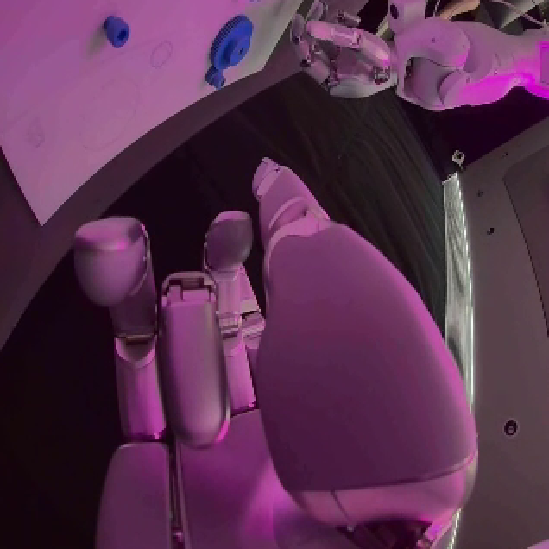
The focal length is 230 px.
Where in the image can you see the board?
(76, 12)

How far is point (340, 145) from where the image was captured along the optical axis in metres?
1.168

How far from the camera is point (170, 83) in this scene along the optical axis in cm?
20.6

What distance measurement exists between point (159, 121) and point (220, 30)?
112 mm

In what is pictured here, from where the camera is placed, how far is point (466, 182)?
2.204 m

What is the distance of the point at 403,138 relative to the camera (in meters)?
1.910

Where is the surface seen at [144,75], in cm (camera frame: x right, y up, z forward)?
(-12.3, 14.5, 16.6)

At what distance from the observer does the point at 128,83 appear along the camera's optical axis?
15.8 centimetres

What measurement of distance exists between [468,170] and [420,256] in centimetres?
178.2

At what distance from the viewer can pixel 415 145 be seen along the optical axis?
2.141 meters

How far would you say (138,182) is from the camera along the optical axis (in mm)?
307

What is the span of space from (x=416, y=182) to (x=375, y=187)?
0.964 meters

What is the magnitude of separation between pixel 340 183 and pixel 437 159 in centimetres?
244.1

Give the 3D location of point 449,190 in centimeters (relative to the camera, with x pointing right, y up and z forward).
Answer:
(227.1, 87.8, 241.2)

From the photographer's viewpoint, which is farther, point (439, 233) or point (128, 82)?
point (439, 233)

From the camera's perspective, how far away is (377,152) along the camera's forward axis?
1.450m

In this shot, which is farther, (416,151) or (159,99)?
(416,151)
